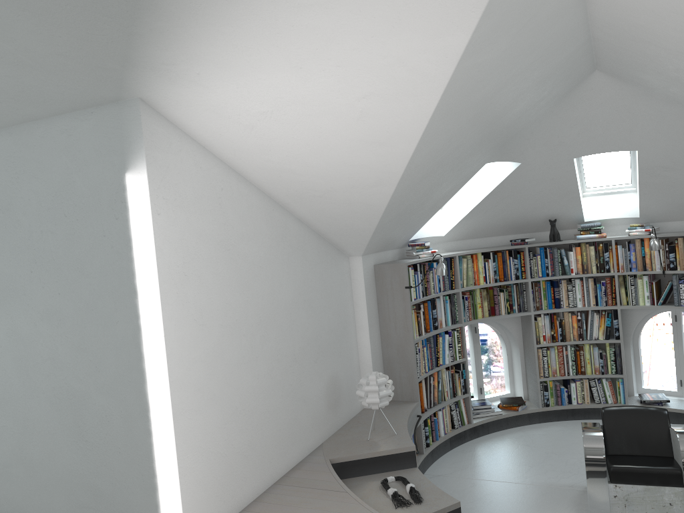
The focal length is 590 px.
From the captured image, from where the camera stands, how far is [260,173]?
411 centimetres

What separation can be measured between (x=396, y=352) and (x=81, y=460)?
3.07 m

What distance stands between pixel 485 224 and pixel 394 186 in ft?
9.53

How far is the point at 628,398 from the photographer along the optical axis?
6.83 metres

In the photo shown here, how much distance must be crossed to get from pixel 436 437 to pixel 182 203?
3.91 meters

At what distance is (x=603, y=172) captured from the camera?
730 inches

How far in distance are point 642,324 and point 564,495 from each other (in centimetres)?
274

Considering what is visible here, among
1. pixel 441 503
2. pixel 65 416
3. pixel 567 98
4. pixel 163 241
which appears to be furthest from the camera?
pixel 567 98

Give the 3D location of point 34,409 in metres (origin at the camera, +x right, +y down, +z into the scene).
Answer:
(-1.99, 1.10, 3.84)

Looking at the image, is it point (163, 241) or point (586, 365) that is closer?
point (163, 241)

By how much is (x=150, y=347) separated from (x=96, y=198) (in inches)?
36.7

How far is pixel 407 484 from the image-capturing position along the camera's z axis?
4.32 meters

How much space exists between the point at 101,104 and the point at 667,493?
475 centimetres

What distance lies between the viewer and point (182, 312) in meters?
3.49

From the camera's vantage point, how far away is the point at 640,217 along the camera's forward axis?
21.7ft

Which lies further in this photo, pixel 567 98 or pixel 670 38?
pixel 567 98

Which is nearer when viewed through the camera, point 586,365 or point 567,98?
point 567,98

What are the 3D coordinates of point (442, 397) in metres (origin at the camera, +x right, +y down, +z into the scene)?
(1.07, 1.69, 6.32)

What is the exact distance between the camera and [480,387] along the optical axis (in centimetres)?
1063

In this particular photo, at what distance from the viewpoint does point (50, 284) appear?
3.70 meters

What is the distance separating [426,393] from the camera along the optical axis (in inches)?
241

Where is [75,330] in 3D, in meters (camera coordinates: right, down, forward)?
(-1.64, 0.56, 3.64)

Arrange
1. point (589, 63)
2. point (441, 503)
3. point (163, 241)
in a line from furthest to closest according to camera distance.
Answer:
point (589, 63) > point (441, 503) > point (163, 241)
